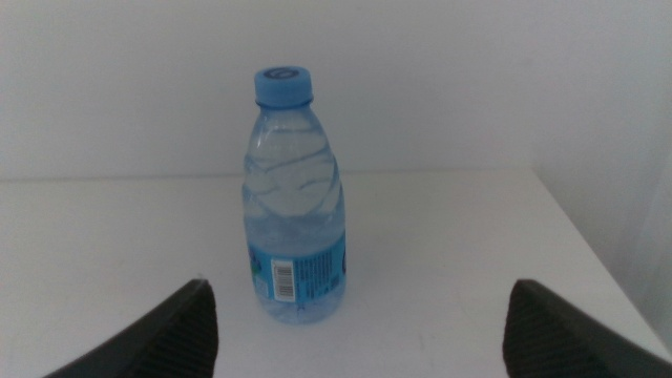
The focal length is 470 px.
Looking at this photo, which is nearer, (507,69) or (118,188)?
(507,69)

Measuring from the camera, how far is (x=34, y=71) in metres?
0.471

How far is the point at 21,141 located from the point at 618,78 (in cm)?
62.6

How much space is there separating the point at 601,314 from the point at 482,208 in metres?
0.147

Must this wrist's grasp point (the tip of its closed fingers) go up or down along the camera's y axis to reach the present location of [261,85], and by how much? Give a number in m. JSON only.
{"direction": "up", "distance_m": 0.088}

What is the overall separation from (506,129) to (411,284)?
0.236 m

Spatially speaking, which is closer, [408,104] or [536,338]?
[536,338]

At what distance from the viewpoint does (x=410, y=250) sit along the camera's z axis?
15.84 inches

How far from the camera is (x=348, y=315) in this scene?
33.6 centimetres

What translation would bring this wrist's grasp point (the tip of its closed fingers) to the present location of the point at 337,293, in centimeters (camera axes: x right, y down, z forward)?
(-0.6, 4.1, 20.9)

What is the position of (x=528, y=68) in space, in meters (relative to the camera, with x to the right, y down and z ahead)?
(0.192, -0.119, 0.475)

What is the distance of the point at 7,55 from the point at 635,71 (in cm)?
61.9

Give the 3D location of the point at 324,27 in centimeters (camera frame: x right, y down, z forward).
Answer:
(-1.1, -15.2, 45.2)

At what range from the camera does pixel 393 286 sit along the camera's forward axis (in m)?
0.363

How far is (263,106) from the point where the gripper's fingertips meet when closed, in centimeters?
17.3

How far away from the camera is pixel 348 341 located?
0.316m

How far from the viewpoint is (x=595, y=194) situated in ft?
1.827

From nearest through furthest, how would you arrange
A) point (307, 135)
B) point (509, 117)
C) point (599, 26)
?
point (307, 135)
point (599, 26)
point (509, 117)

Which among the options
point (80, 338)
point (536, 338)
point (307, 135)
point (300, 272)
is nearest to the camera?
point (536, 338)

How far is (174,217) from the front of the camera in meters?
0.455

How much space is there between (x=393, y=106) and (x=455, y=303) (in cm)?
22.7

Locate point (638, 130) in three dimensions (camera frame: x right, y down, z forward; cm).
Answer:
(32.5, -6.2, 51.3)

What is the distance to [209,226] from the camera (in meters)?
0.441

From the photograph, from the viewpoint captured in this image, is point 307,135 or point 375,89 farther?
point 375,89

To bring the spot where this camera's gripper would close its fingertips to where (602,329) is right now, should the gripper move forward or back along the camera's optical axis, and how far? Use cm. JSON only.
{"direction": "back", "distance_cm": 2.8}

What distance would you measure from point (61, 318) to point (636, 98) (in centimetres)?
56.0

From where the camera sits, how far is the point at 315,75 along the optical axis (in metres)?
0.476
